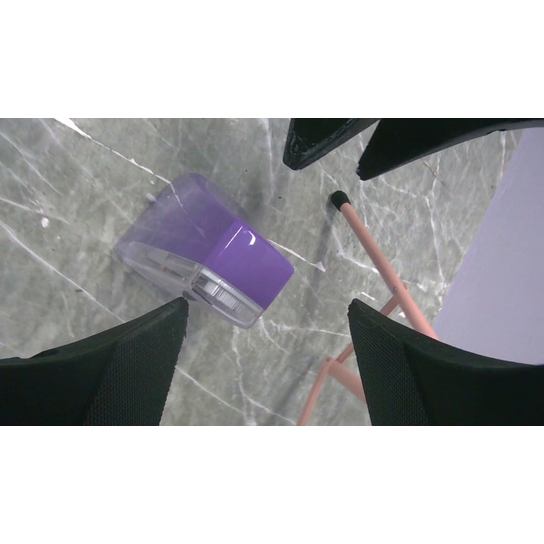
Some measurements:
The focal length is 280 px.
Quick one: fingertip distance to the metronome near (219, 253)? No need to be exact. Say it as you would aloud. five centimetres
